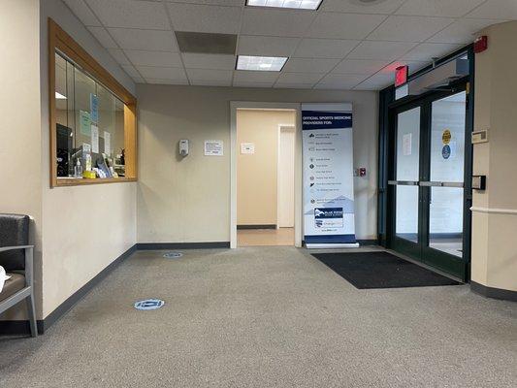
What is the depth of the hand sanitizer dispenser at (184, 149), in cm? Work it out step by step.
Endpoints: (183, 139), (183, 157)
Physical size ~ 26.5 cm
Size in the image = 157 - 139 = 18 px
Focal length ~ 360 px
Depth = focal length * physical size / size in the image = 360 * 26.5 / 18 = 530.0 cm
